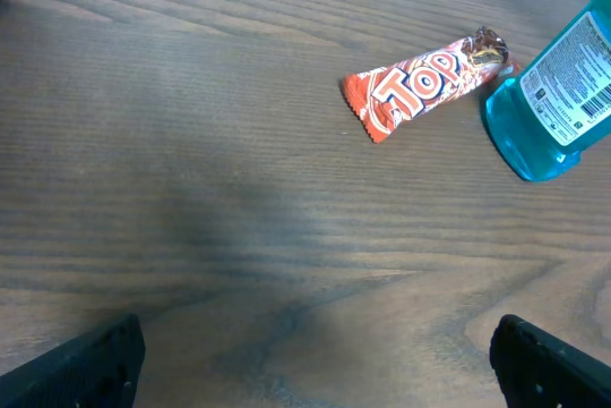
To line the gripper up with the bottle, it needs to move 16.3 cm right.
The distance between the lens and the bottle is 20.7 cm.
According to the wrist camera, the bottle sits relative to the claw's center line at 4.8 cm up.
